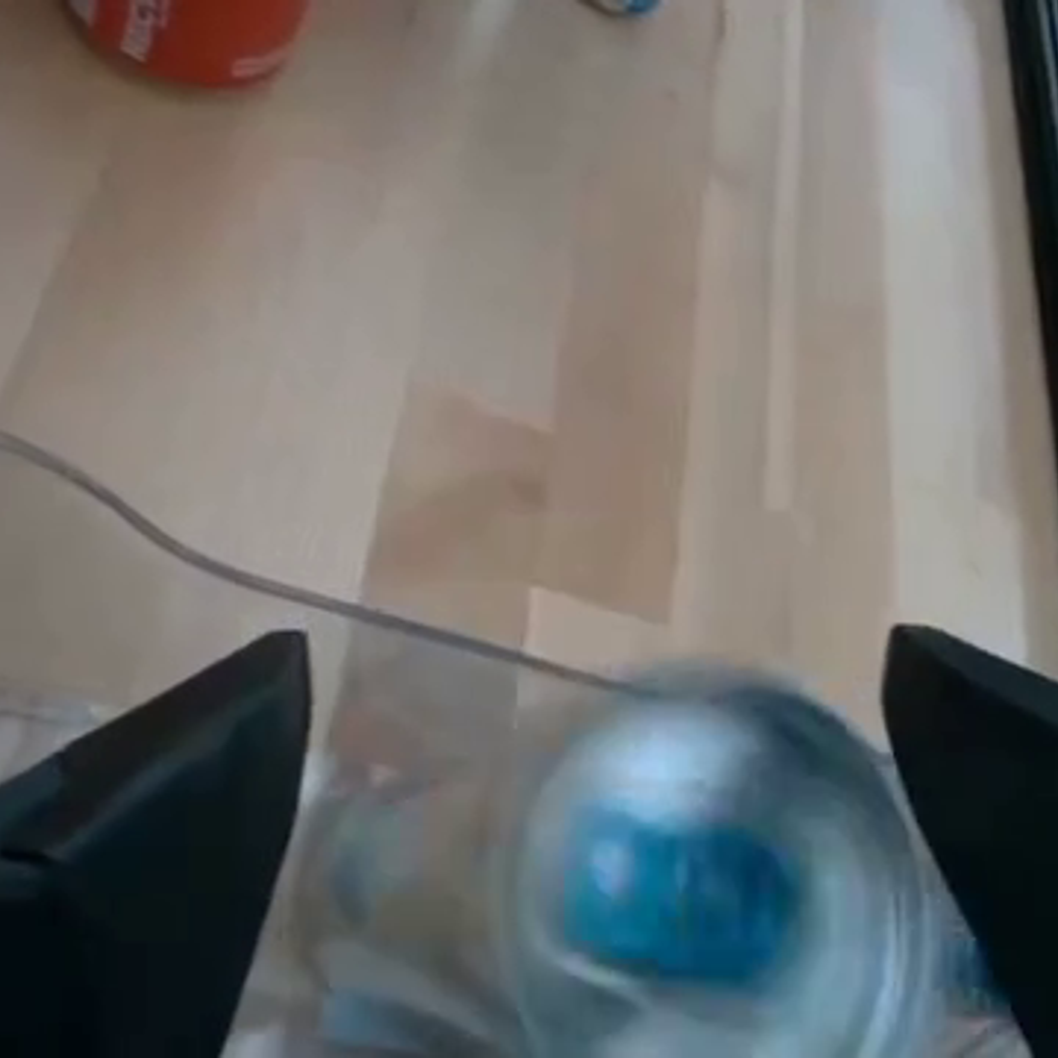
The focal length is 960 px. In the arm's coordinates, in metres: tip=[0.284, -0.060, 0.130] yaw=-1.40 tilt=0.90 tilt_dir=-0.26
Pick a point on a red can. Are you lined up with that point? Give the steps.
Red can: at (186, 45)
Where the gripper would land if lowered vertically: (285, 831)
Offset right in the picture ≈ -0.056 m
Offset up in the picture ≈ 0.189 m
Picture right, in the arm's axes = (cos(yaw), sin(yaw)) = (cos(-1.40), sin(-1.40)) = (0.170, -0.985)
Picture up, in the arm's axes = (-sin(yaw), cos(yaw)) = (0.985, 0.170)
Move = offset right · picture right + offset up · picture up = -0.056 · (0.170, -0.985) + 0.189 · (0.985, 0.170) = (0.177, 0.087) m
New position = tip + move = (0.284, -0.060) + (0.177, 0.087) = (0.461, 0.027) m
Distance to move = √(0.177² + 0.087²) = 0.197 m
Lined up (within 0.02 m)? 0.197 ≥ 0.02, so no
